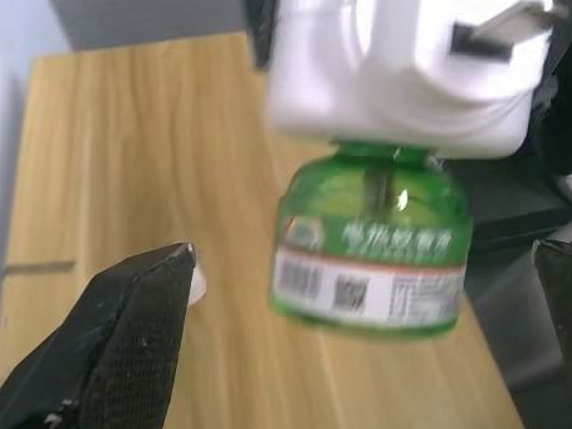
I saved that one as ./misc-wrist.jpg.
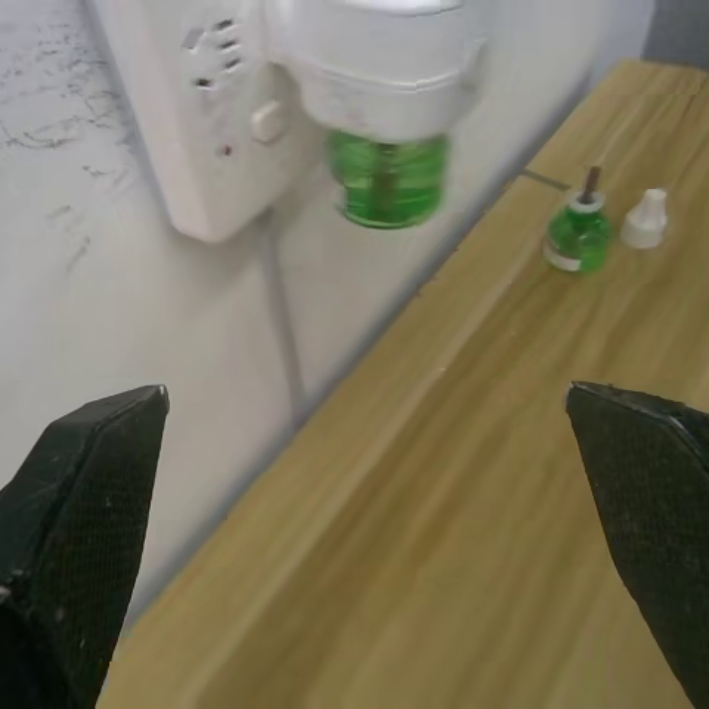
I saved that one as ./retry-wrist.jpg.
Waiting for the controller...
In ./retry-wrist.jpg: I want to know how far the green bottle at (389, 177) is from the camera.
20.2 centimeters
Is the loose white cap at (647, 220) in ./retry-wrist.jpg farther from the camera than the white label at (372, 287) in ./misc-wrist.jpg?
Yes
